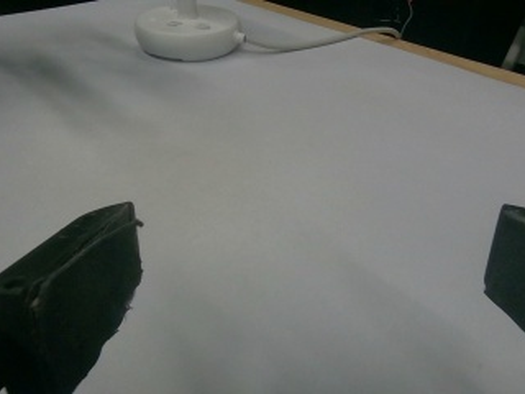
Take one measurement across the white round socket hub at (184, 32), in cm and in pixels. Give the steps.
Actual size ≈ 10.8 cm
Edge pixels: (136, 32), (238, 32)
Apparent size = 238 - 136 = 102 px
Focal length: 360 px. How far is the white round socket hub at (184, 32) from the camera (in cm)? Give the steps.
Distance = focal length × actual size / apparent size = 360 × 10.8 / 102 = 38.1 cm
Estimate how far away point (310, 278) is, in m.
0.18
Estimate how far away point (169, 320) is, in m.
0.16
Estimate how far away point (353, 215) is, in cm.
21.9
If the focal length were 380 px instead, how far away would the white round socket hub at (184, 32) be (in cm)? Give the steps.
Distance = focal length × actual size / apparent size = 380 × 10.8 / 102 = 40.2 cm
